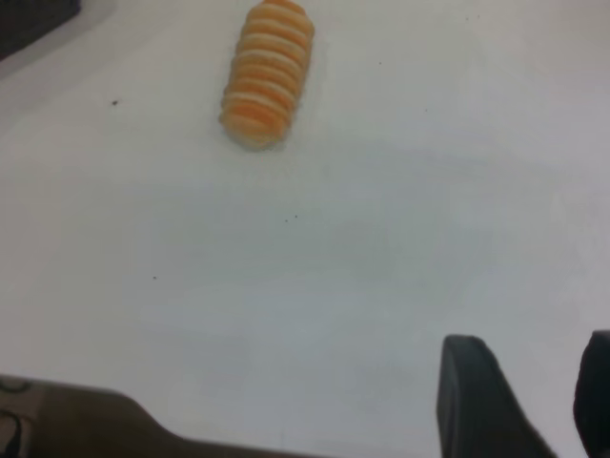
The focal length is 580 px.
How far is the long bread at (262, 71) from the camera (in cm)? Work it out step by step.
True size ~ 6.4 cm
Edge pixels: (232, 64), (304, 83)
Size in pixels = sqrt((304 - 232)**2 + (83 - 64)**2) = 74 px
Depth = focal length * true size / size in pixels = 580 * 6.4 / 74 = 50.2 cm
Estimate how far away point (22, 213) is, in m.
0.471
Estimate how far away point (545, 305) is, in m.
0.438
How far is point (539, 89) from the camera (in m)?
0.526
